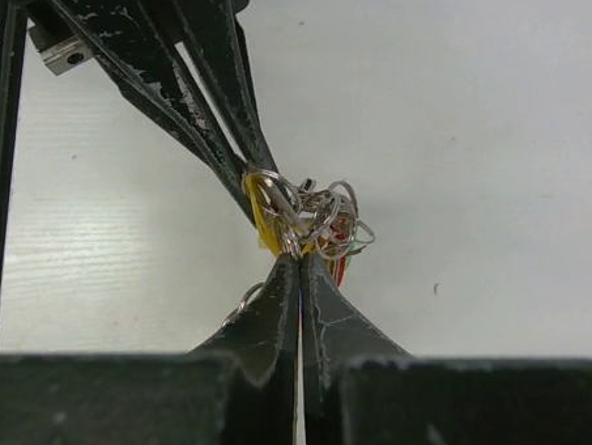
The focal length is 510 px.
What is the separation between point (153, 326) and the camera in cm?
27.4

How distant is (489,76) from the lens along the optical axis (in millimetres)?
348

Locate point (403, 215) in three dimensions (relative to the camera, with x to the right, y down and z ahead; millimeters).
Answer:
(65, -5, 309)

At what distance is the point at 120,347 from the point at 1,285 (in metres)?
0.071

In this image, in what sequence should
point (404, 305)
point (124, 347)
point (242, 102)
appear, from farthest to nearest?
1. point (404, 305)
2. point (124, 347)
3. point (242, 102)

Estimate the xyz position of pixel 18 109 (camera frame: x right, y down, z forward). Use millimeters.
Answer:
(-163, -67, 299)

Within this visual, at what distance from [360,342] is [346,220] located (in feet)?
0.309

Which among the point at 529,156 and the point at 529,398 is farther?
the point at 529,156

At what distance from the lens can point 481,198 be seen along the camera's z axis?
320mm

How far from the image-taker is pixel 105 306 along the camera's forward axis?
273 millimetres

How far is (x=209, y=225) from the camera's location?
0.961ft

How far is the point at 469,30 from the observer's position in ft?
1.174

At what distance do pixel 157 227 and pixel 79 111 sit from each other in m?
0.086

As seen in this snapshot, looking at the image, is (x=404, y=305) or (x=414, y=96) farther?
(x=414, y=96)

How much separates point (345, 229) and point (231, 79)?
0.208ft

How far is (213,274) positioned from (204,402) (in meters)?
0.256

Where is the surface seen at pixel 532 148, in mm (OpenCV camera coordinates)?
(159, -50, 336)

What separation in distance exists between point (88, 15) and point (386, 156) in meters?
0.224

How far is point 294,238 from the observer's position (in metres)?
0.161

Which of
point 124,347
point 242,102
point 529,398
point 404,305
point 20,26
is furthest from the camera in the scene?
point 20,26

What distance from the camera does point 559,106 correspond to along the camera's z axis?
0.349m

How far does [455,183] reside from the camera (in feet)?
1.051

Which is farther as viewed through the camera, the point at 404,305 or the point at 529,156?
the point at 529,156
